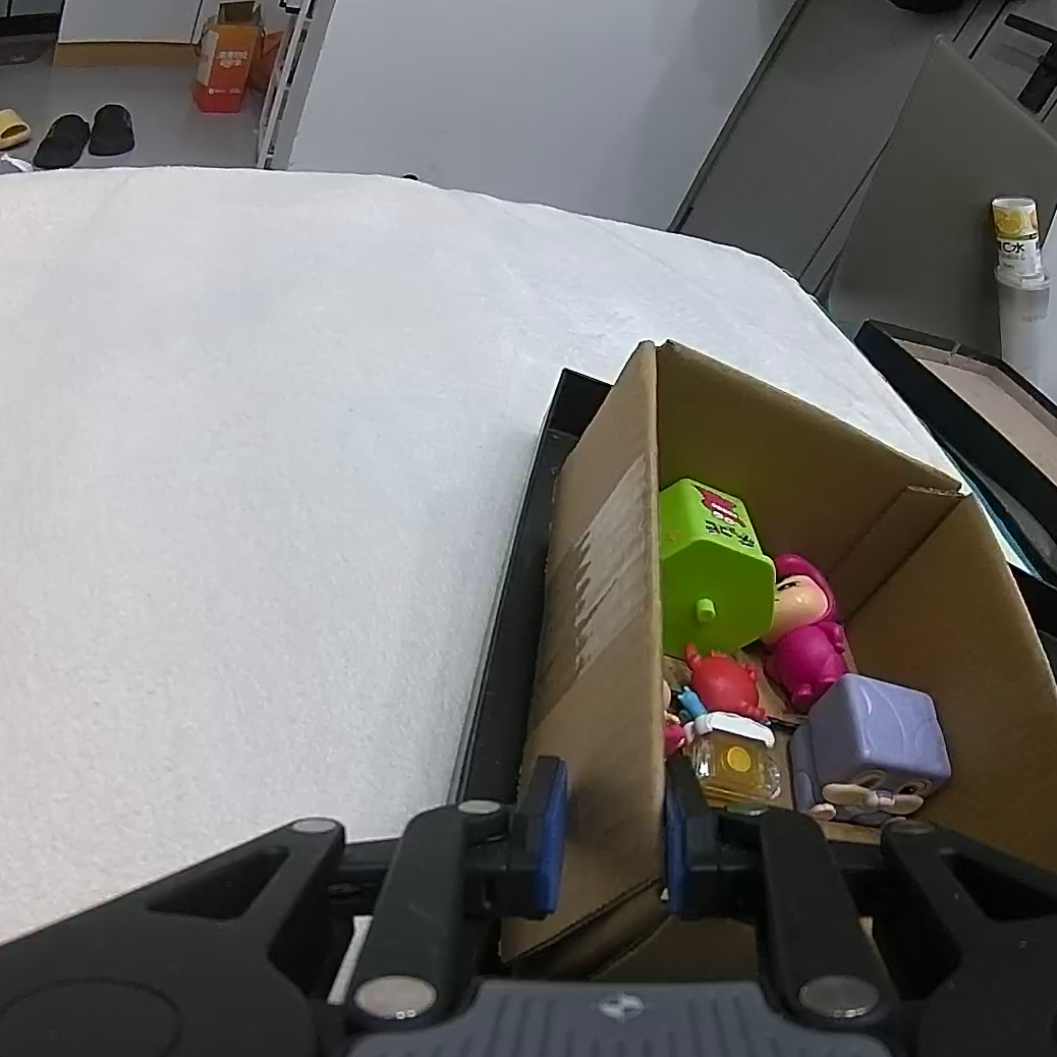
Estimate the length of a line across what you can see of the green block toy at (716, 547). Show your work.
Real span ≈ 5.9 cm
Edge pixels: (715, 490), (719, 650)
Span in the image = √((719 - 715)² + (650 - 490)²) = 160 px
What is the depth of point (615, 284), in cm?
52.5
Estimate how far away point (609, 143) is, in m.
1.407
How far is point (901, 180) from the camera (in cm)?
74.5
